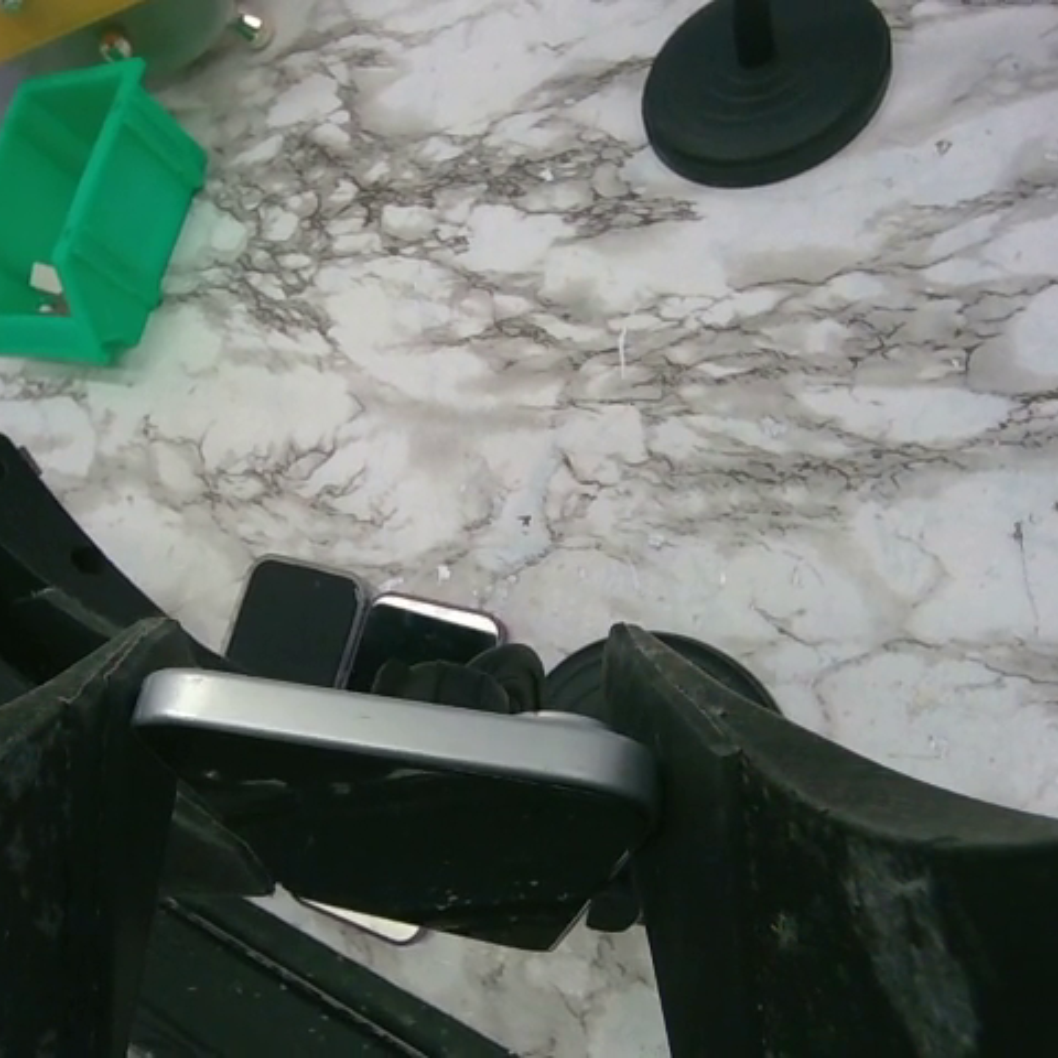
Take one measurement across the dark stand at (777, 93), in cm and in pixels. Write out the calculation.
Real size: about 10.9 cm
Endpoints: (644, 93), (882, 93)
Size in pixels = 882 - 644 = 238 px
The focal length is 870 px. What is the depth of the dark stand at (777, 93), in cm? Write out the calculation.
Depth = focal length * real size / size in pixels = 870 * 10.9 / 238 = 39.8 cm
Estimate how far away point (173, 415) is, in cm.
52.8
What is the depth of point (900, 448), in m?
0.343
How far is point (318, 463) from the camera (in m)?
0.468
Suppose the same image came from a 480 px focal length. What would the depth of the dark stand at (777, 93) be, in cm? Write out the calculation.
Depth = focal length * real size / size in pixels = 480 * 10.9 / 238 = 22.0 cm
